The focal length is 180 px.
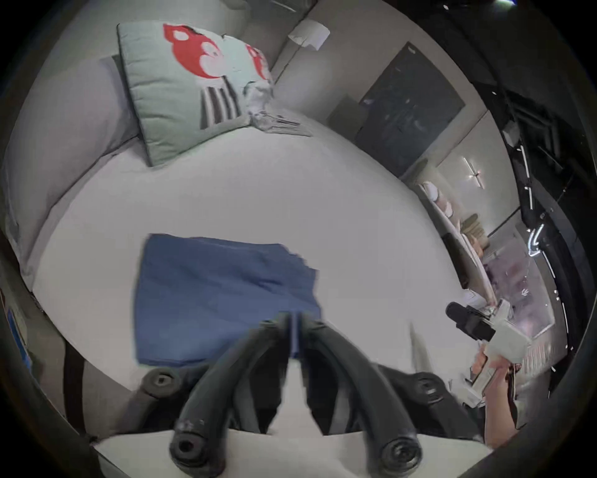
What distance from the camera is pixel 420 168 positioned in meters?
2.498

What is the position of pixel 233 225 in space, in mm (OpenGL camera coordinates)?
(-106, 22, -273)

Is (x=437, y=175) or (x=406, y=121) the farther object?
(x=437, y=175)

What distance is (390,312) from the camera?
340 mm

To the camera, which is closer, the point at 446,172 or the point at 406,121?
the point at 406,121

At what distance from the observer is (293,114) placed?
2.922 ft

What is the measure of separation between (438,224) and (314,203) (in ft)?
7.788

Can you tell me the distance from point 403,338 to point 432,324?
21.4 centimetres

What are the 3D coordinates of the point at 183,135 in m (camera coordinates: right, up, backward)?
(-0.256, 0.228, -0.293)

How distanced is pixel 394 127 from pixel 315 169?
2.752 metres

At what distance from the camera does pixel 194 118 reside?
0.963ft

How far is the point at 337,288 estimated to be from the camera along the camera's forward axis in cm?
30.6

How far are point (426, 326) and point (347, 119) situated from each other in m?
2.062

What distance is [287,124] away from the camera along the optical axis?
2.197 feet

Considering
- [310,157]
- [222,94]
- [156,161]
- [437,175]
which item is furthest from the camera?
[437,175]

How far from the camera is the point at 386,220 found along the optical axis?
60.8cm

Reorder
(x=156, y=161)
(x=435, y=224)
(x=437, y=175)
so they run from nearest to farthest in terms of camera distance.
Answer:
(x=156, y=161) < (x=435, y=224) < (x=437, y=175)

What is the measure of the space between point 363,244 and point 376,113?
9.159 feet

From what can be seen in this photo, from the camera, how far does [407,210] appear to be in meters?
0.901

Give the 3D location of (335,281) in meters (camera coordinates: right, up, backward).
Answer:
(0.067, -0.078, -0.314)

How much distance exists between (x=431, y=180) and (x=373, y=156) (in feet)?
3.897

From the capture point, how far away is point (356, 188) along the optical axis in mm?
634

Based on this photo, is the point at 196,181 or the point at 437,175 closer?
the point at 196,181
